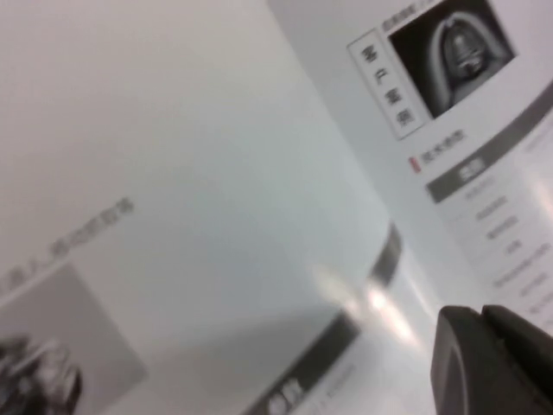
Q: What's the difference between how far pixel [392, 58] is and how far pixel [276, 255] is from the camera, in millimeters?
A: 34 millimetres
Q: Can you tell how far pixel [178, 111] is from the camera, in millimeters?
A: 134 millimetres
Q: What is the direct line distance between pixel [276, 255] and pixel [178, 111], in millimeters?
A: 47 millimetres
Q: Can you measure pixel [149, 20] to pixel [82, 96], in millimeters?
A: 27 millimetres
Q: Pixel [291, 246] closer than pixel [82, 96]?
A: no
